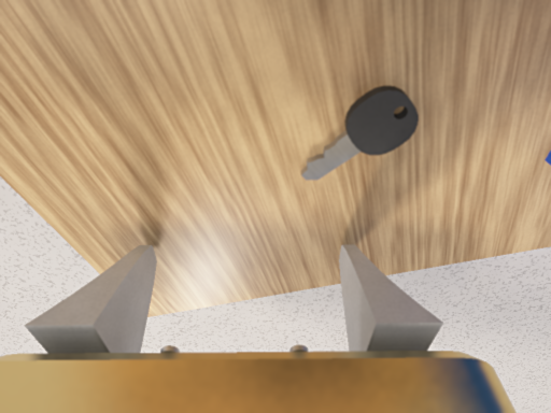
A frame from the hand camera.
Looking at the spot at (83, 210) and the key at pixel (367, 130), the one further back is the spot at (83, 210).
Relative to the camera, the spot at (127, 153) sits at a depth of 0.109 m.
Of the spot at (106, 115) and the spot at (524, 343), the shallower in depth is the spot at (106, 115).
